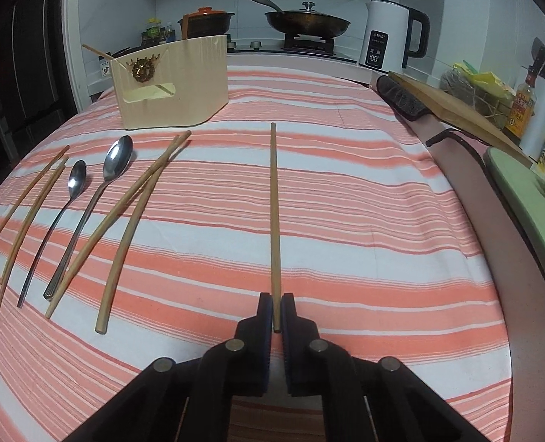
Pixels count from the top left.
[INFO] nearer the camera, pixel (464, 239) or pixel (142, 361): pixel (142, 361)
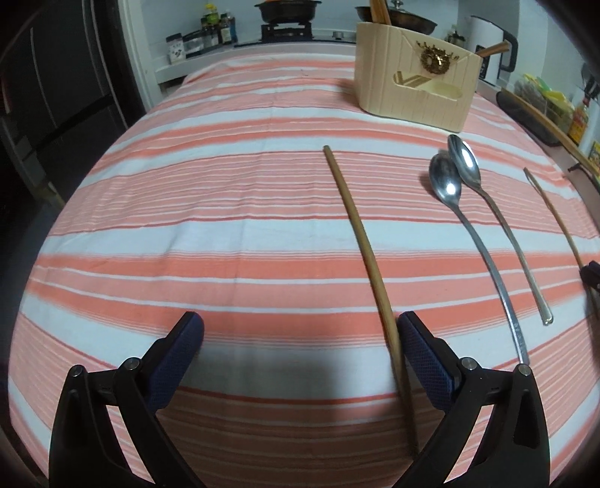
[INFO] nearer the camera, pixel (294, 292) or pixel (189, 187): pixel (294, 292)
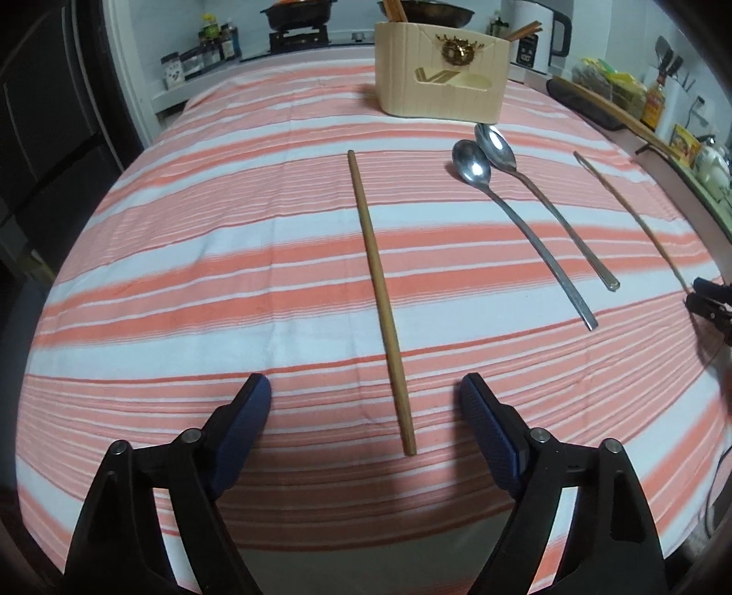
[INFO] nearer the camera, pixel (456, 156) or pixel (407, 439): pixel (407, 439)
